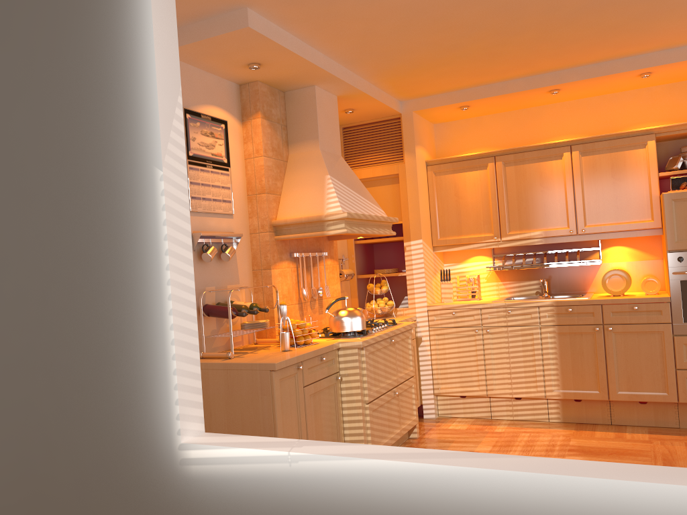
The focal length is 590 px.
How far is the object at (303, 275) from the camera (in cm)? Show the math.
Edges: (301, 256), (305, 299)
Actual size ≈ 30.4 cm
Apparent size = √((305 - 301)² + (299 - 256)²) = 43 px
Distance = focal length × actual size / apparent size = 590 × 30.4 / 43 = 417.1 cm
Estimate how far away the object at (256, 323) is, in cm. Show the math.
Edges: (241, 322), (269, 323)
Actual size ≈ 17.2 cm
Apparent size = √((269 - 241)² + (323 - 322)²) = 28 px
Distance = focal length × actual size / apparent size = 590 × 17.2 / 28 = 362.4 cm
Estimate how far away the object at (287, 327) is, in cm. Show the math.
Edges: (285, 304), (287, 351)
Actual size ≈ 27.1 cm
Apparent size = √((287 - 285)² + (351 - 304)²) = 47 px
Distance = focal length × actual size / apparent size = 590 × 27.1 / 47 = 340.2 cm
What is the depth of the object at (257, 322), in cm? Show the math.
Edges: (240, 322), (269, 323)
Actual size ≈ 17.8 cm
Apparent size = √((269 - 240)² + (323 - 322)²) = 29 px
Distance = focal length × actual size / apparent size = 590 × 17.8 / 29 = 362.1 cm
